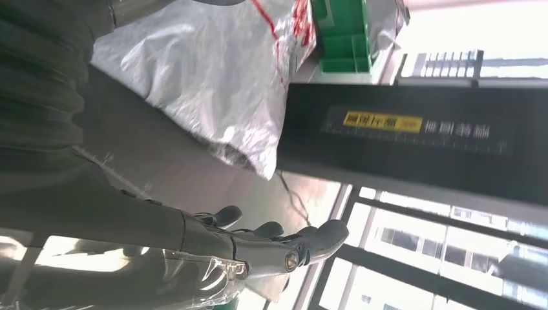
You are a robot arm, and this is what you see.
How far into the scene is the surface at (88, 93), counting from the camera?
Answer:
About 8.2 in
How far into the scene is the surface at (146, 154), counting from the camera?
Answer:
About 10.1 in
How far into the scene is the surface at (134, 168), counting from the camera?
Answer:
About 9.8 in
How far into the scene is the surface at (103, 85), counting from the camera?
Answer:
About 8.5 in
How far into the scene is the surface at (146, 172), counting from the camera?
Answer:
About 10.2 in
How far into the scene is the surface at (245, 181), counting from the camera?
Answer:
About 15.0 in
